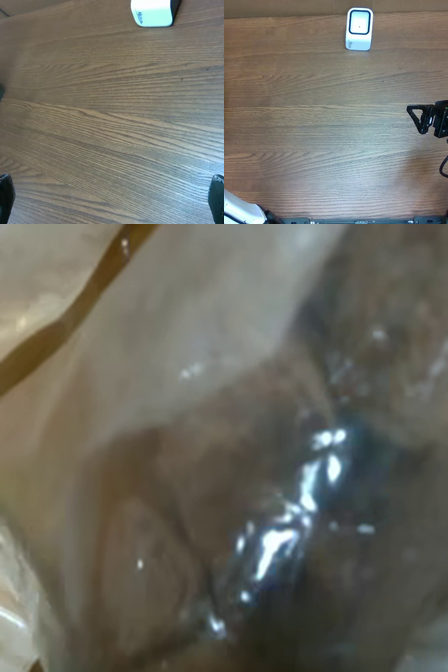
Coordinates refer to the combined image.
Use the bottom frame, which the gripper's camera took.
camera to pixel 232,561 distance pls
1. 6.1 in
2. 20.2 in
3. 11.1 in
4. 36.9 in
1
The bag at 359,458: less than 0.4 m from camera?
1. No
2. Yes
2
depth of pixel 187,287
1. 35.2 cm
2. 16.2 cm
2
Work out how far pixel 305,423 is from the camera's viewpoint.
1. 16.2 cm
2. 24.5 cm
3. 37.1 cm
1
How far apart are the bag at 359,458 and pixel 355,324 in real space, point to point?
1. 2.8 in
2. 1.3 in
2
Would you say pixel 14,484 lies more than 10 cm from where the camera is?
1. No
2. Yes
2
